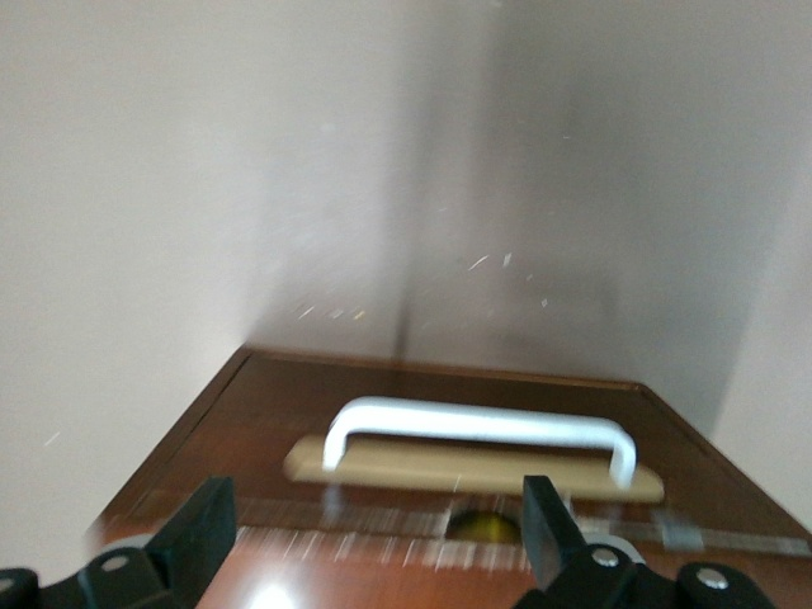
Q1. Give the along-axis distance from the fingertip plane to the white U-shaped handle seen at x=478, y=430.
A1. Roughly 3.5 in.

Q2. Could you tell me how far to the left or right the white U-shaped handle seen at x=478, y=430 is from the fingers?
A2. Right: 1.8 in.

